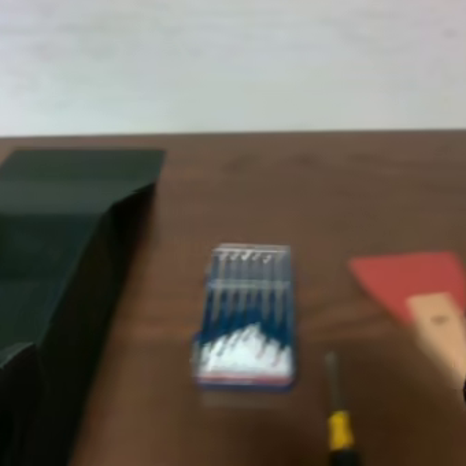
Expressed in the hand's own frame, the displacement to the screwdriver is 5.4 centimeters right, 16.6 centimeters down and 11.5 centimeters forward.
In the left-right direction, the orange scraper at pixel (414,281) is displaced from the claw by 13.6 centimeters right.
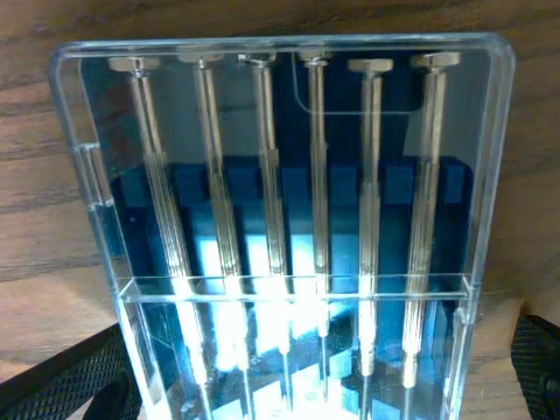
Expressed in the hand's own frame, the displacement to the screwdriver-bit case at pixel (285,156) is 0.9 centimeters left, 4.9 centimeters up and 0.1 centimeters forward.
In the left-right direction, the screwdriver at pixel (433,62) is displaced from the claw by 1.9 centimeters right.
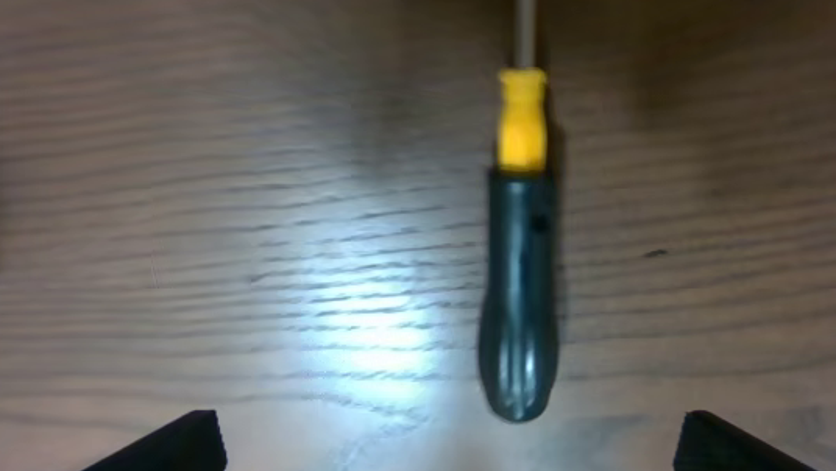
In the left-right direction, the screwdriver at pixel (518,326) is displaced from the claw by 2.0 centimeters right.
